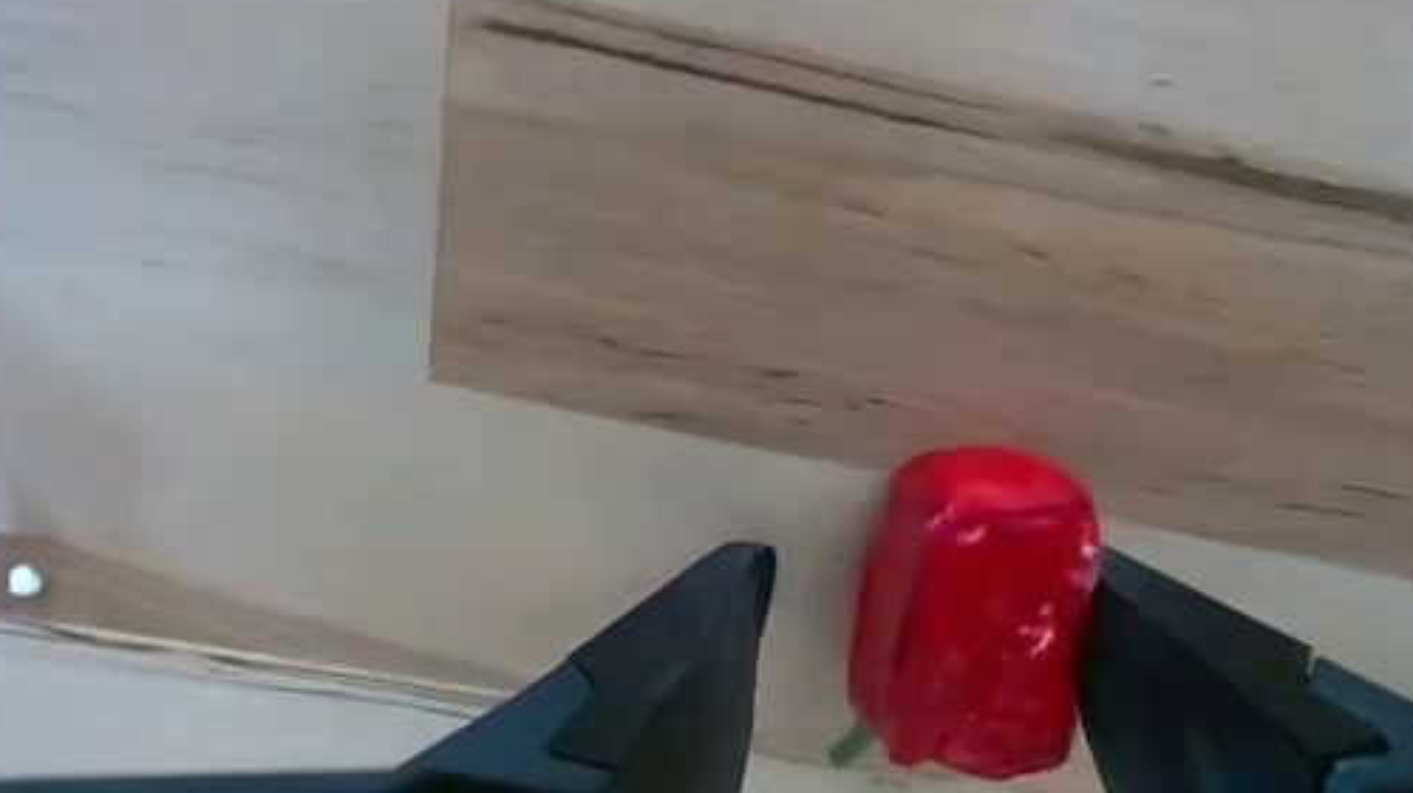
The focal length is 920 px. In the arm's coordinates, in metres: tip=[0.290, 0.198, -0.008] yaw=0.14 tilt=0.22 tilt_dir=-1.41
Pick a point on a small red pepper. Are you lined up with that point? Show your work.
Small red pepper: pixel (972, 615)
Going straight down, the gripper lands at: (927, 582)
Error right in the image ≈ 0.002 m
Error up in the image ≈ 0.008 m, after correcting for the viewing angle (in raw pixels, the point is below the landing spot)
Image right, in the arm's axes = (cos(yaw), sin(yaw)) = (cos(0.14), sin(0.14)) = (0.990, 0.140)
Image up, in the arm's axes = (-sin(yaw), cos(yaw)) = (-0.140, 0.990)
Move = error right · image right + error up · image up = 0.002 · (0.990, 0.140) + 0.008 · (-0.140, 0.990) = (0.001, 0.008) m
Goal = tip + move = (0.290, 0.198) + (0.001, 0.008) = (0.291, 0.206) m
Length of the move = √(0.001² + 0.008²) = 0.008 m
Lined up (within 0.02 m)? 0.008 < 0.02, so yes
